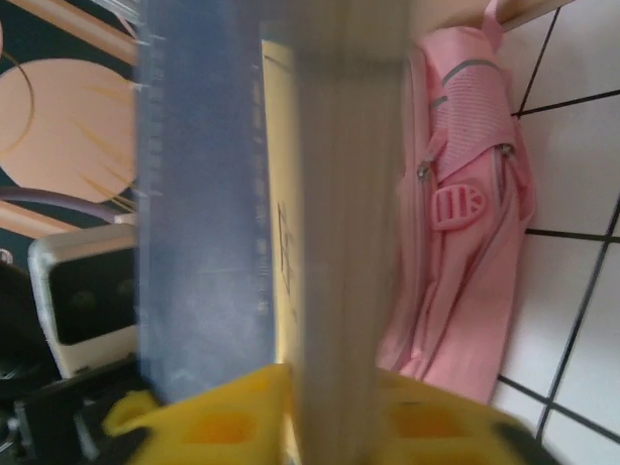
The surface at (80, 32) and the surface at (516, 137) sit about 72cm from each other.
Seen from the camera, the surface at (405, 449) lies at a depth of 6cm.
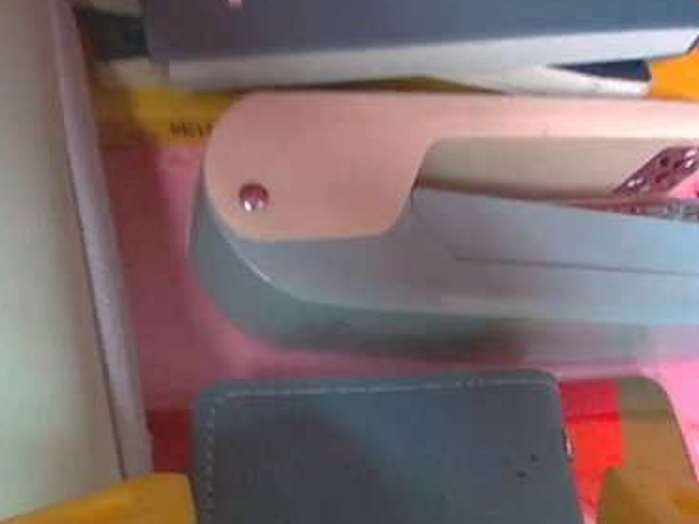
The surface at (596, 287) and the surface at (633, 511) sit about 9cm from each other.
Seen from the camera, the surface at (151, 57) lies at a depth of 15cm.
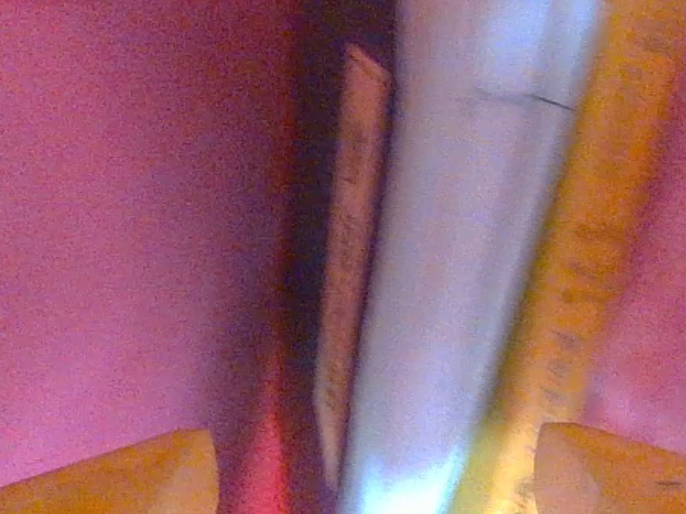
The surface at (160, 481) and the surface at (587, 505) sit about 5cm from each other.
Seen from the camera, the surface at (184, 491) lies at a depth of 8cm.
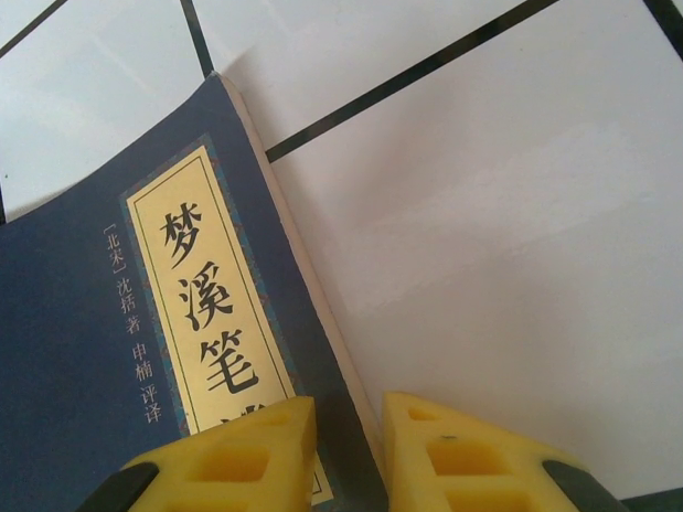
The surface at (91, 354) and the surface at (556, 159) sit about 13cm from each other.
Seen from the camera, the surface at (556, 159) lies at a depth of 9cm.
